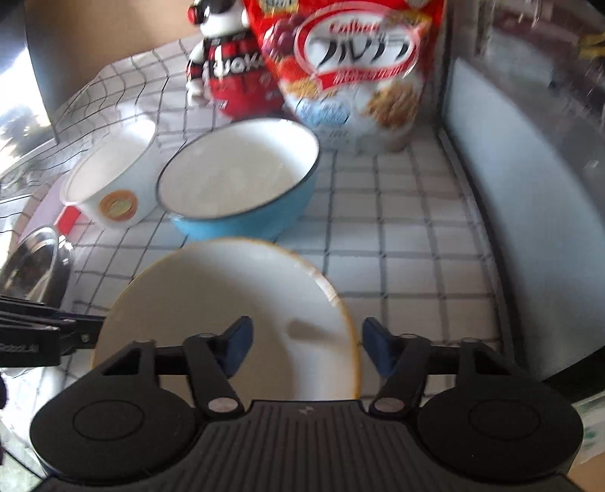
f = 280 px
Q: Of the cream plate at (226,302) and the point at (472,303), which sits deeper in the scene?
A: point at (472,303)
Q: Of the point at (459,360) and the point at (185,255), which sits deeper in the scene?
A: point at (185,255)
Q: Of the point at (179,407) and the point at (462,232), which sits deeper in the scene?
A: point at (462,232)
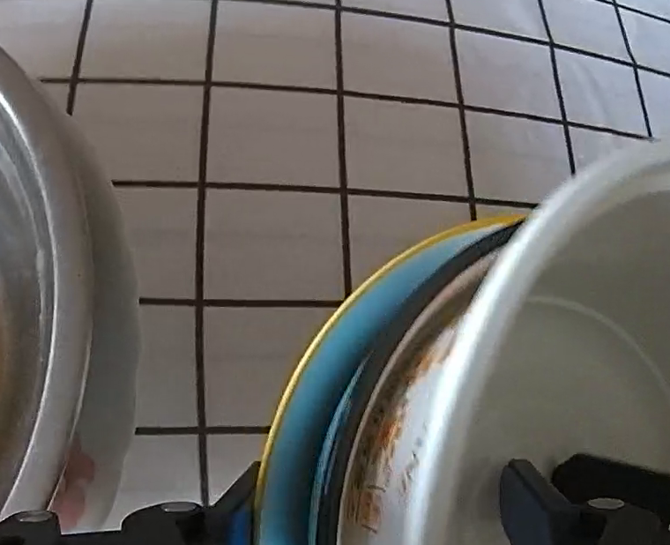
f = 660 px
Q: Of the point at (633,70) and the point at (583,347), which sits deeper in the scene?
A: point at (633,70)
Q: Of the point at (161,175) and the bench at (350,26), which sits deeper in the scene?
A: bench at (350,26)
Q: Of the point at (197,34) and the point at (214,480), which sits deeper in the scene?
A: point at (197,34)
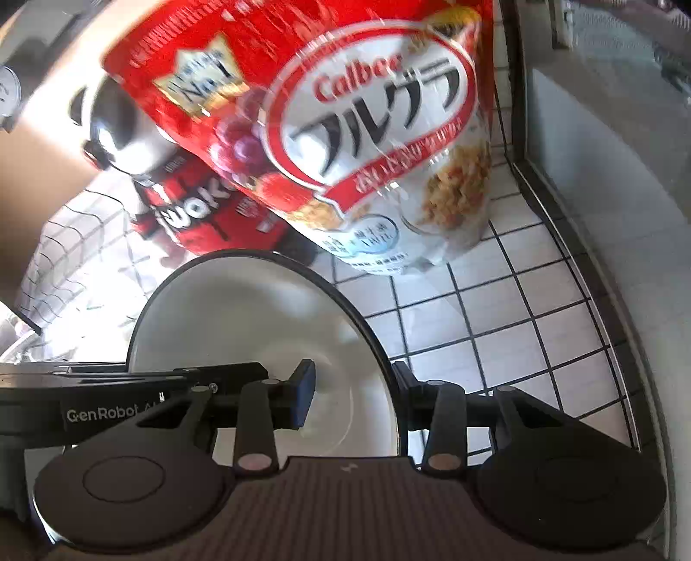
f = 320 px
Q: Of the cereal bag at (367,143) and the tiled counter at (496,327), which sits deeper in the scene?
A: tiled counter
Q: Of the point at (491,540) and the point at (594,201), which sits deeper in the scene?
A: point at (594,201)
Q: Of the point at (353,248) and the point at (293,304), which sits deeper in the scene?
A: point at (353,248)
